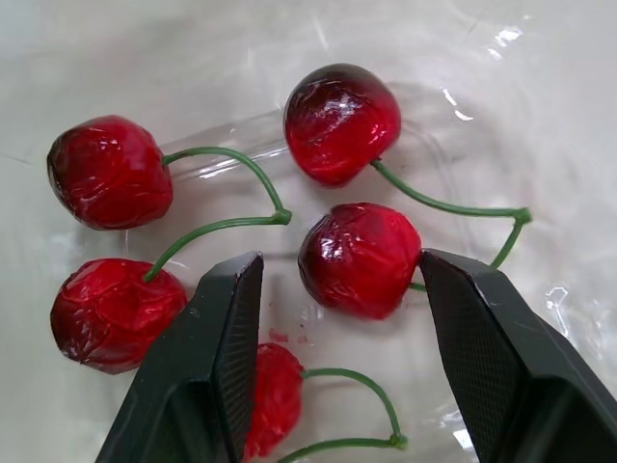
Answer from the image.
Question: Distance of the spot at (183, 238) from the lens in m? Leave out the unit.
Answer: 0.111

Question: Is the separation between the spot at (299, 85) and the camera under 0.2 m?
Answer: yes

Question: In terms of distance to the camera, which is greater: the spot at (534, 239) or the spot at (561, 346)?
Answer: spot at (534, 239)

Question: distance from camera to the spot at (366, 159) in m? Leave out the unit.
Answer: 0.098

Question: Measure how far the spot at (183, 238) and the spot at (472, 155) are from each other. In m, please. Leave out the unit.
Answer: 0.090

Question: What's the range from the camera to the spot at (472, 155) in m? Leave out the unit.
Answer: 0.113

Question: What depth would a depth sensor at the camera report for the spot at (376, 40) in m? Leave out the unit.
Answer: 0.117

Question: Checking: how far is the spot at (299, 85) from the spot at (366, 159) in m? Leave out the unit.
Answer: 0.027

